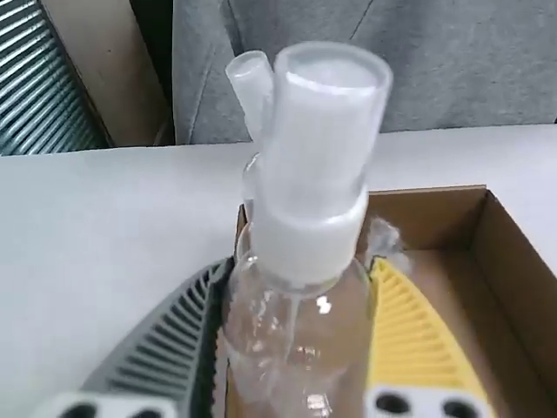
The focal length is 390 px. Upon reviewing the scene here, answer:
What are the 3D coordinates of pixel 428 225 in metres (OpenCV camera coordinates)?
(0.101, 0.011, 0.267)

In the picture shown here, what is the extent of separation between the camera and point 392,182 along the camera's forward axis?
14.46 inches

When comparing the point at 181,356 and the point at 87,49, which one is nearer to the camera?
the point at 181,356

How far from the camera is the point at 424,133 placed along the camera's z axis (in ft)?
1.44

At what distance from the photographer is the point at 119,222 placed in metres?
0.33

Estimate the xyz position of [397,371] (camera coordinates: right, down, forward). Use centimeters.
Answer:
(2.5, 3.5, 8.5)

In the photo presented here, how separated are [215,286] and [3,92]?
78.1 cm

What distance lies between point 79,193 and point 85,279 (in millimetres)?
124

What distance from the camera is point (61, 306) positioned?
0.26 meters

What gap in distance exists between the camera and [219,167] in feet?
1.31

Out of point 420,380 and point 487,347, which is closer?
point 420,380

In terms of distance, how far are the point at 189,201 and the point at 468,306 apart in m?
0.24

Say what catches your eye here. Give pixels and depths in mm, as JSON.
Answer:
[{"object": "bottle", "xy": [300, 323], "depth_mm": 99}]

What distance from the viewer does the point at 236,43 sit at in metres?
0.34

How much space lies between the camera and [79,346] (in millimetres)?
236

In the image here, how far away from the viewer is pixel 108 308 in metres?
0.26

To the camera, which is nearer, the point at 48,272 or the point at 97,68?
the point at 48,272

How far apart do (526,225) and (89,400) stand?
33.2 cm
